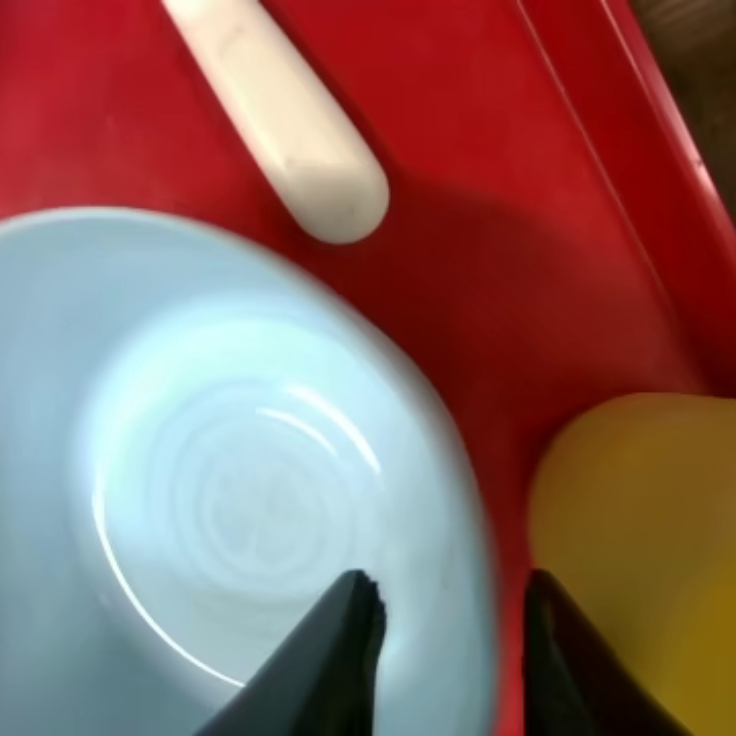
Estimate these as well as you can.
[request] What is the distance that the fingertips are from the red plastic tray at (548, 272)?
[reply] About 0.087m
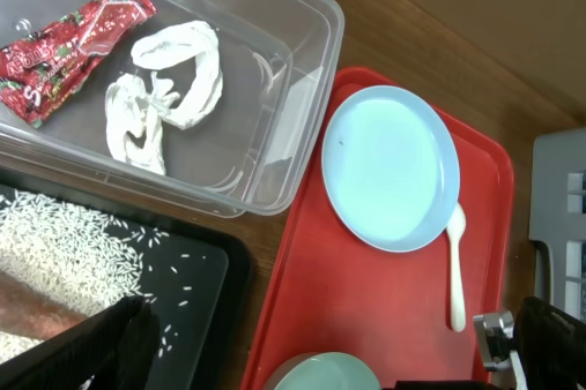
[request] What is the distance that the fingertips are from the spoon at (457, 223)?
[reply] About 0.393m
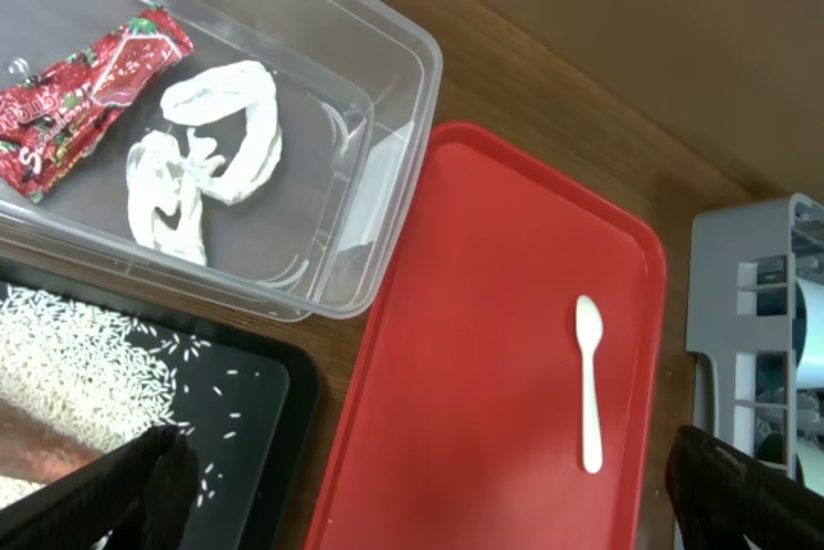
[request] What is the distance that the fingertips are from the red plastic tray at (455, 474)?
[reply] About 0.310m
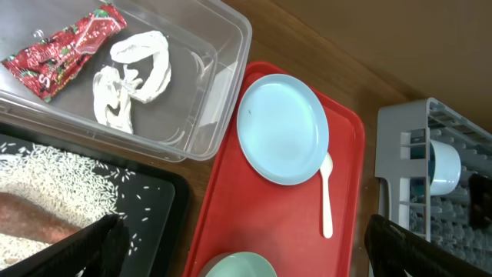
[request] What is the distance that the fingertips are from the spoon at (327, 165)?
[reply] About 0.394m
